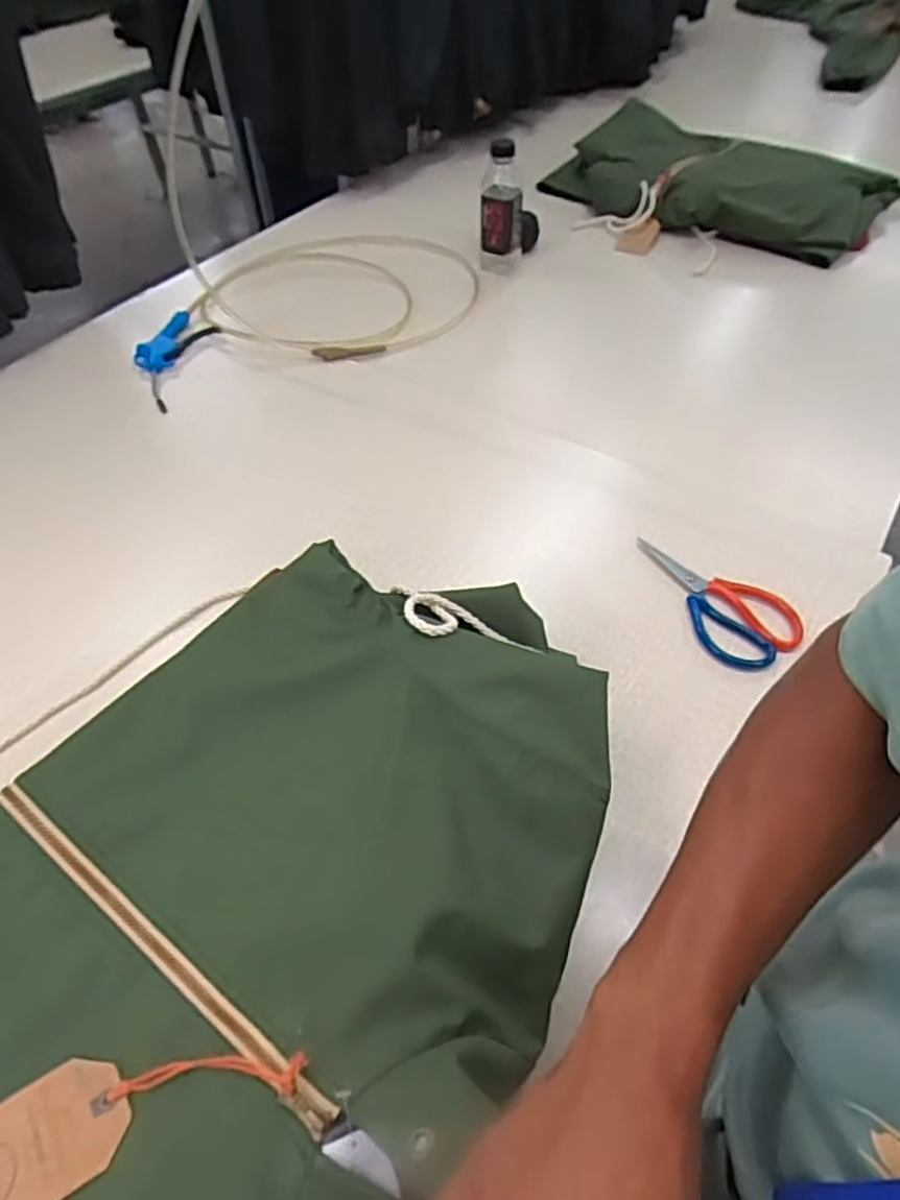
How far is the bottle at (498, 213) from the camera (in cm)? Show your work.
Edge pixels: (502, 136), (502, 274)
True span ≈ 23.0 cm
Apparent span = 274 − 136 = 138 px
Focal length ≈ 720 px
Distance = focal length × true span ÷ apparent span = 720 × 23.0 ÷ 138 = 120.0 cm
